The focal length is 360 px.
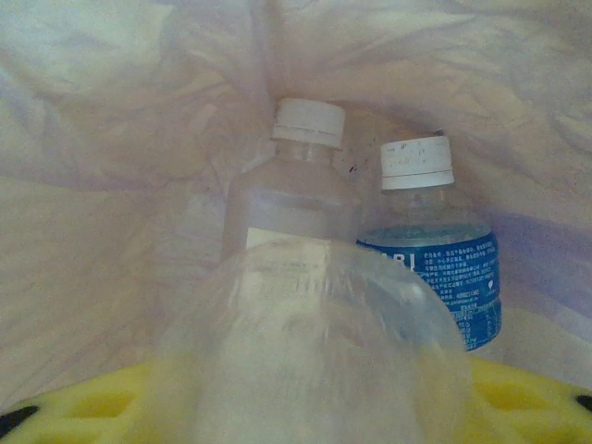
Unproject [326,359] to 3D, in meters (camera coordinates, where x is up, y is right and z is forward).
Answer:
(-0.032, 0.007, 0.084)

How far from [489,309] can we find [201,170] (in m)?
0.156

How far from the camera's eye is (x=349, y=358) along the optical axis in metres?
0.085

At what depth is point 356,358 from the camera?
85 millimetres

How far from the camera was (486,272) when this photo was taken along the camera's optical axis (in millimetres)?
143

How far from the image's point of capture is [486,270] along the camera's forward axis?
0.470ft

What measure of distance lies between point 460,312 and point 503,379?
0.210ft

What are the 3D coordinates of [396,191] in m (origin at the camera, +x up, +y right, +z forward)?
(0.013, 0.043, 0.158)

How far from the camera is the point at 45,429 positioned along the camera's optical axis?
62 millimetres

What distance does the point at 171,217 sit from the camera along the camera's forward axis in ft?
0.689

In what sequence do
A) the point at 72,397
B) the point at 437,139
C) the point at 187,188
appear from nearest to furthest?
the point at 72,397 < the point at 437,139 < the point at 187,188

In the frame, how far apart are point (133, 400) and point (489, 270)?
5.23 inches

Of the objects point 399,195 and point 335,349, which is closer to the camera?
point 335,349

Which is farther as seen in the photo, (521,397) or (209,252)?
(209,252)

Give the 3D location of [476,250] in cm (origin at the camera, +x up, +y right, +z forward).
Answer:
(-1.1, 7.0, 14.1)

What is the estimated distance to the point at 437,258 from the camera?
0.457 feet

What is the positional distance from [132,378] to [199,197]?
0.139 metres

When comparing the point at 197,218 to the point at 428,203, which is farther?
the point at 197,218

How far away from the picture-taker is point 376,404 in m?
0.081

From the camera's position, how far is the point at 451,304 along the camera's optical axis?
0.139 metres

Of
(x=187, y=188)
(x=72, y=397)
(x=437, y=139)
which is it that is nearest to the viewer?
(x=72, y=397)

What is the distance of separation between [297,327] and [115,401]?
0.042 m
